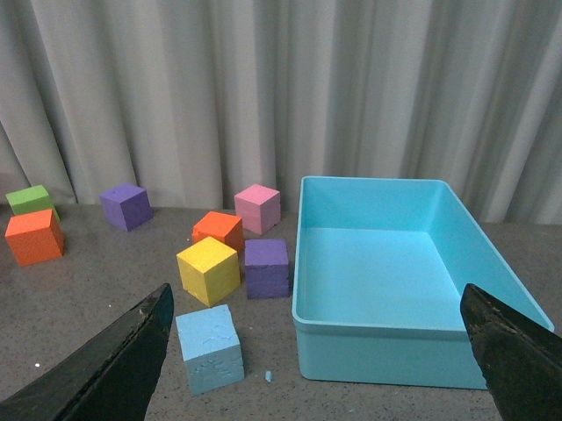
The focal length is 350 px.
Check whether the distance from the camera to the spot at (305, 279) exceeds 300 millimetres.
Yes
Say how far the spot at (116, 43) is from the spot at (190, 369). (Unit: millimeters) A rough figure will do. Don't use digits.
Five hundred fifty millimetres
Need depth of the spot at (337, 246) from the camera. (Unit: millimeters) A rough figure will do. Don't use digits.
Five hundred ninety-seven millimetres
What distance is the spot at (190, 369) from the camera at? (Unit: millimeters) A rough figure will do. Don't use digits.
Three hundred forty-nine millimetres
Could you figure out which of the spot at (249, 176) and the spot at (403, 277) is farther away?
The spot at (249, 176)
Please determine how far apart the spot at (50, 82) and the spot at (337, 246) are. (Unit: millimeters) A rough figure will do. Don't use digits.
Five hundred ninety-one millimetres
